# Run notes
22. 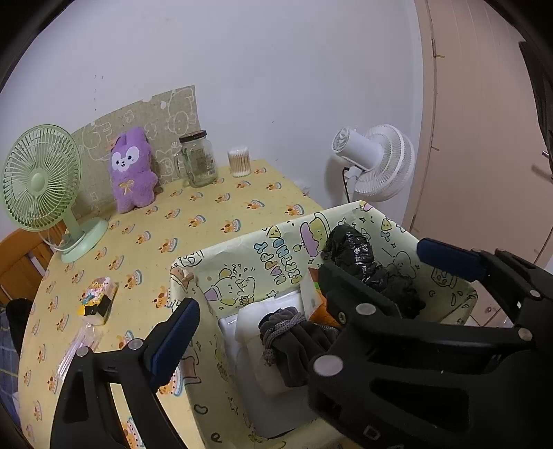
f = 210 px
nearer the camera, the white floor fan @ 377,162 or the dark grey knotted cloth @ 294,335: the dark grey knotted cloth
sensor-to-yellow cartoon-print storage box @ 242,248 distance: 0.170 m
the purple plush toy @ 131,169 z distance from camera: 0.415 m
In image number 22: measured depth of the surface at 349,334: 0.061 m
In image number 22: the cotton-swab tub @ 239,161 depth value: 0.514 m
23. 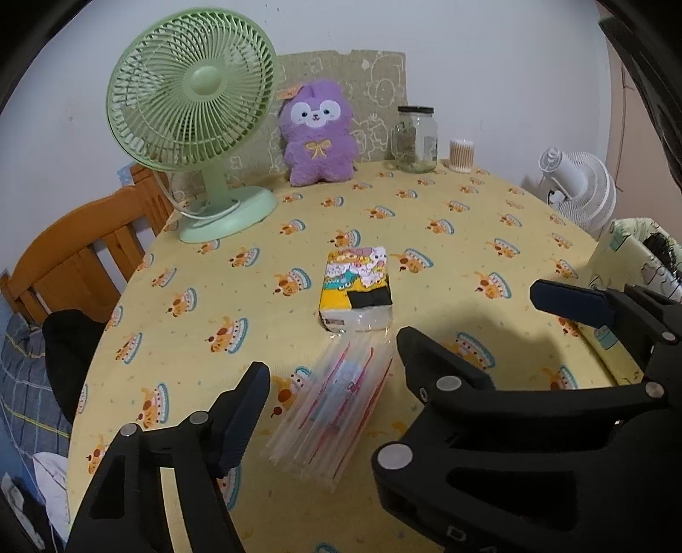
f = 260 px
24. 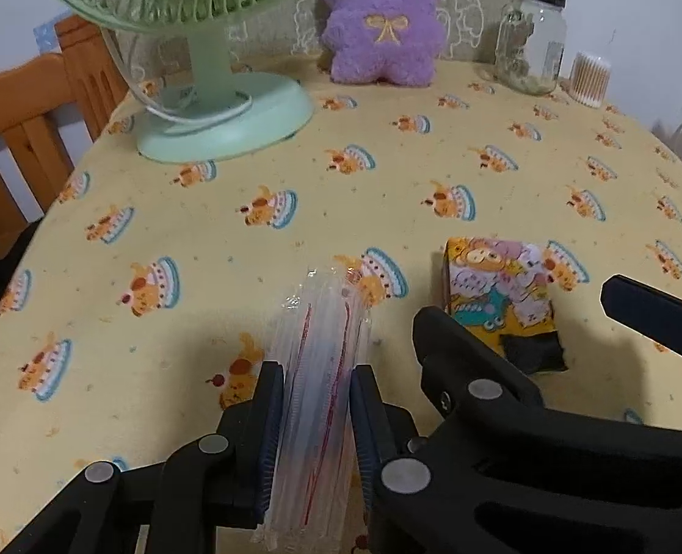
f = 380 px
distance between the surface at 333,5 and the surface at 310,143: 0.205 m
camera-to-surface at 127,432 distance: 0.132 m
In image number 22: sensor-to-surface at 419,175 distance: 0.941 m
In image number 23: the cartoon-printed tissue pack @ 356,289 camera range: 0.189 m
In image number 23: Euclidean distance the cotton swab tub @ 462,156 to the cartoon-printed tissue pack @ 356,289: 0.459 m
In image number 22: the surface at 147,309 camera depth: 0.232 m
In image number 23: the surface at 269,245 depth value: 0.296 m
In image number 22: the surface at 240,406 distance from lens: 0.115 m
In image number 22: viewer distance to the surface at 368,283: 0.152 m
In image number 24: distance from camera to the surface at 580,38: 0.430 m
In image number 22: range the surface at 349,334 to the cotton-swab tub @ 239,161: 0.526 m
